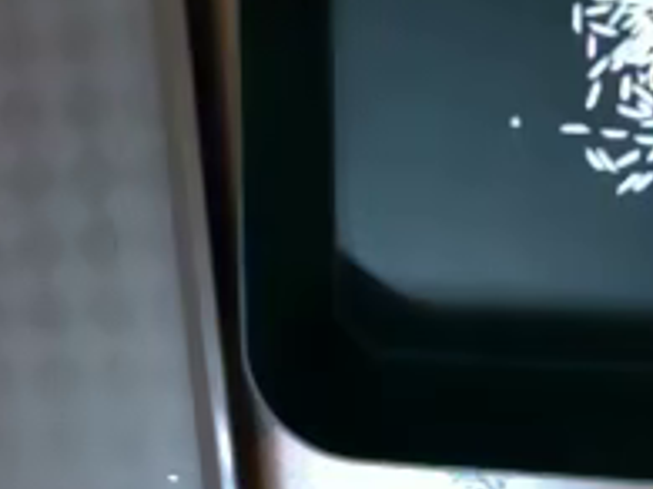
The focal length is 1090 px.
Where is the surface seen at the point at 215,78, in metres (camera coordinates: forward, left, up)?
(0.269, 0.027, 0.041)

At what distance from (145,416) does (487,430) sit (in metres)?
0.10

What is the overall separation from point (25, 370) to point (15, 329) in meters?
0.01

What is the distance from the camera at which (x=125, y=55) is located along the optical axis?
273mm

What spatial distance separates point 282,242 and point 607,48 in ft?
0.28

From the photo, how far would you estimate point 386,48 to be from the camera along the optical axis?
0.26m

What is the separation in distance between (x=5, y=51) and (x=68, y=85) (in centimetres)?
1.9

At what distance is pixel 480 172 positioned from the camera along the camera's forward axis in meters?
0.26

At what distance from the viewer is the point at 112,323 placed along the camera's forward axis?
29.1 centimetres

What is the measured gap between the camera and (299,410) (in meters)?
0.25

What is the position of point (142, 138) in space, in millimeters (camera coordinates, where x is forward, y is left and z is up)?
(276, 45, 27)

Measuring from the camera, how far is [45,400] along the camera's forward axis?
0.30 metres

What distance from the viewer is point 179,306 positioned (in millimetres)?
284

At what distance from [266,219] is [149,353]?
0.06 metres

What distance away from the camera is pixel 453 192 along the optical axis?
0.26 m

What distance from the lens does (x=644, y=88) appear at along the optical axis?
241 millimetres

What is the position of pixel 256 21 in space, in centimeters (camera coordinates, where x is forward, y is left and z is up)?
(23.3, 1.5, 4.8)
